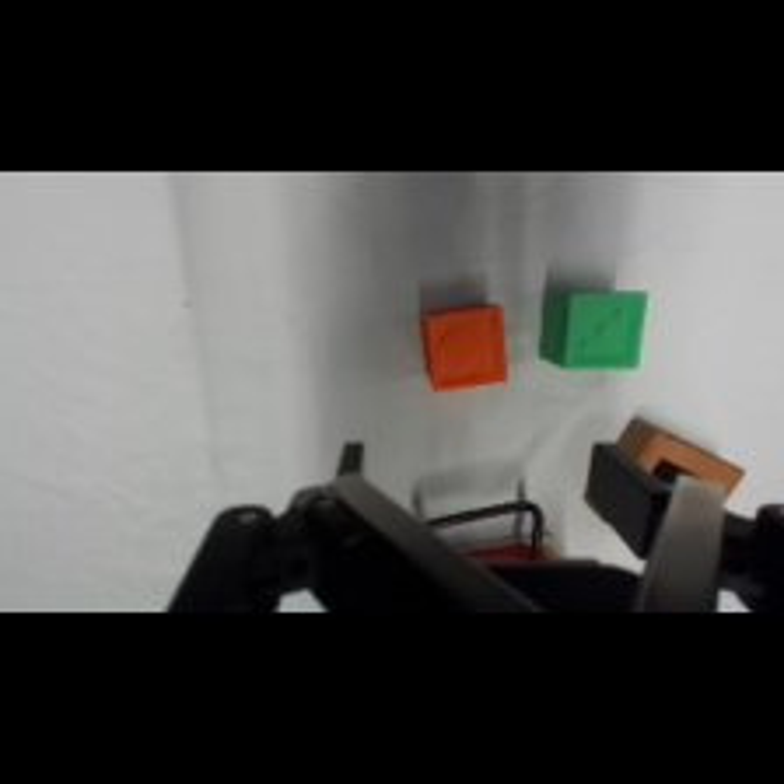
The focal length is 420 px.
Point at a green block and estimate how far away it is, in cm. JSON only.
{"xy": [596, 327], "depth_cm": 30.1}
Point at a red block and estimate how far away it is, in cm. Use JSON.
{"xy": [463, 344], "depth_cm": 30.5}
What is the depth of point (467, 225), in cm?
33.0
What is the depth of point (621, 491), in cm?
13.1
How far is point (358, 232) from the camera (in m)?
0.330
